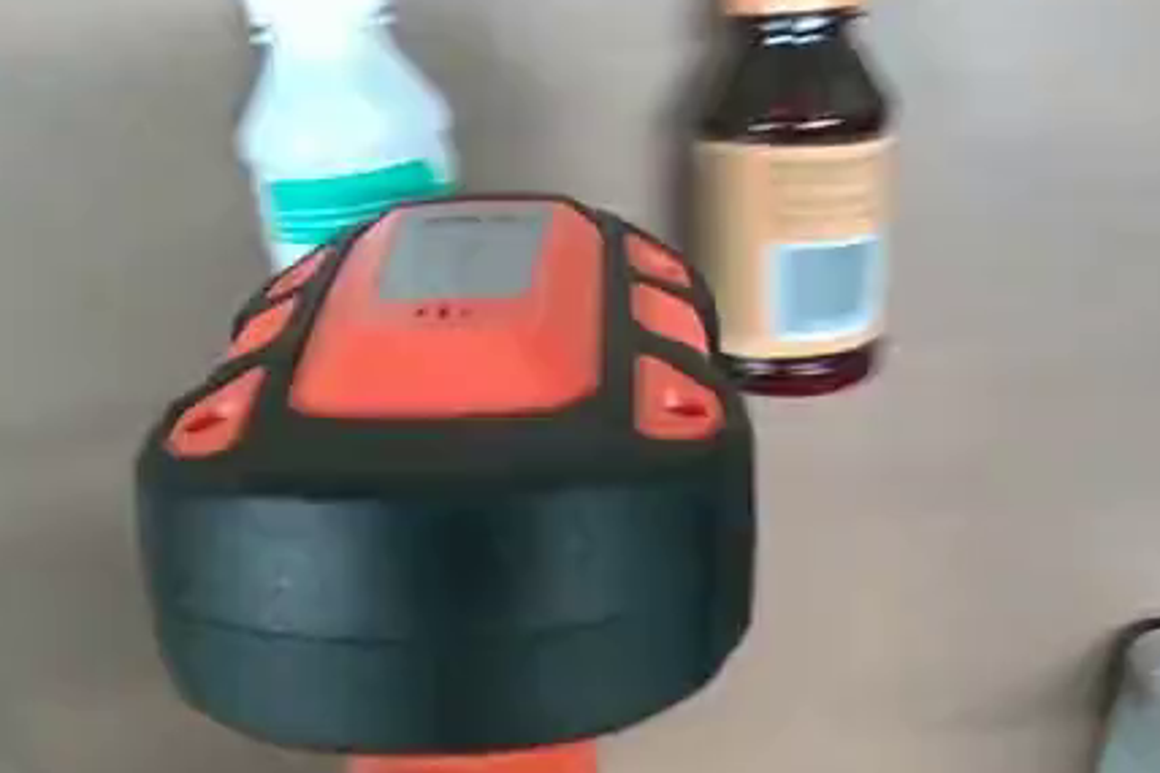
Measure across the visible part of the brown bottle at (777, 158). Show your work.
True size ≈ 4.1 cm
Edge pixels: (697, 158), (887, 158)
Size in the image = 887 - 697 = 190 px
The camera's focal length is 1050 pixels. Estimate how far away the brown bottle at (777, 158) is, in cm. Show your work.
Distance = focal length × true size / size in the image = 1050 × 4.1 / 190 = 22.7 cm
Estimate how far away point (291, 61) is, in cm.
21.8
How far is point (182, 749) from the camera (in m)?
0.356
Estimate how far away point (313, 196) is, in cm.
22.2
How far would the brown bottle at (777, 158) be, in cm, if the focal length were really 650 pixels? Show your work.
Distance = focal length × true size / size in the image = 650 × 4.1 / 190 = 14.0 cm
